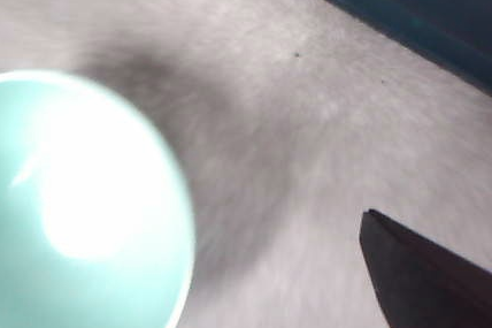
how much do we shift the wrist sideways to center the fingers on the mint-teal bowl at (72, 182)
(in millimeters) left: 45
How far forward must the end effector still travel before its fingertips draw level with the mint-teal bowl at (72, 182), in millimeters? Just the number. 103
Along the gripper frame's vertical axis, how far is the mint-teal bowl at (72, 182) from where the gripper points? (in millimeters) down: 47
